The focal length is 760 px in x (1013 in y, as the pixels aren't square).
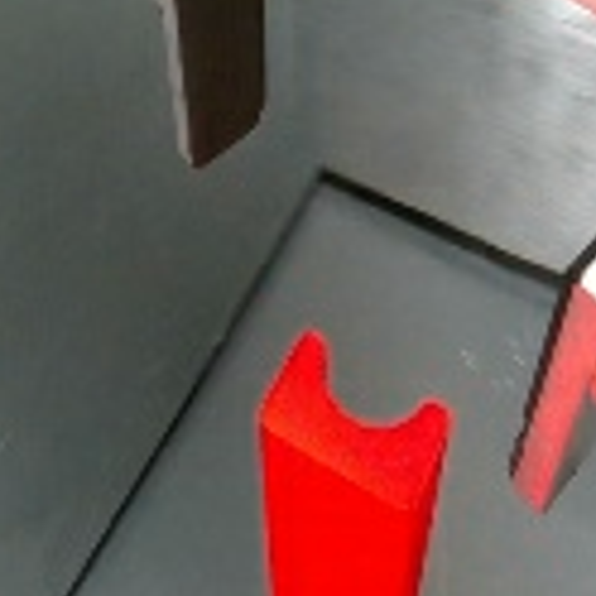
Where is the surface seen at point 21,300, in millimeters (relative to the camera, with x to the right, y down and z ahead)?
(-110, 1, 304)

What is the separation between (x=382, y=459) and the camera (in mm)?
160

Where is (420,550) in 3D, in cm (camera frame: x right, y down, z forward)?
(3.0, 4.7, 18.1)

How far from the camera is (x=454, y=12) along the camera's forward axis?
15.90 inches

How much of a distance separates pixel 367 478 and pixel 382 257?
0.25 metres

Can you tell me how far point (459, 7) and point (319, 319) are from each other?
0.14 m

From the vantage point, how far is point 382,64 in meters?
0.42

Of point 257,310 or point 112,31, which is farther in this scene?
point 257,310

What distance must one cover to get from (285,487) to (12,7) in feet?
0.72

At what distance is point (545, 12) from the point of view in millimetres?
388

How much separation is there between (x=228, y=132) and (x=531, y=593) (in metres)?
0.22

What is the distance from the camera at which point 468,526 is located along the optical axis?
319 mm

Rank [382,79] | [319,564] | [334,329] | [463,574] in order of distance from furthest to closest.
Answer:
[382,79]
[334,329]
[463,574]
[319,564]

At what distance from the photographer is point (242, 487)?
33.1 centimetres

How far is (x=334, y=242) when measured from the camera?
0.41 m

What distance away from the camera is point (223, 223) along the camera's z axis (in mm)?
378

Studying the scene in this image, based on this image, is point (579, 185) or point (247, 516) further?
point (579, 185)

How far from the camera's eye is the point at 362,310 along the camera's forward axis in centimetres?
38.5

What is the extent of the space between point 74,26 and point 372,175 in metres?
0.16

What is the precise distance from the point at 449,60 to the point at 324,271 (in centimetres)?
10.5

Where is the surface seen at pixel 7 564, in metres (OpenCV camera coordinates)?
(-0.112, 0.077, 0.284)

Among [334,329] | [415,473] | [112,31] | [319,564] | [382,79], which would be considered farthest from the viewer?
[382,79]
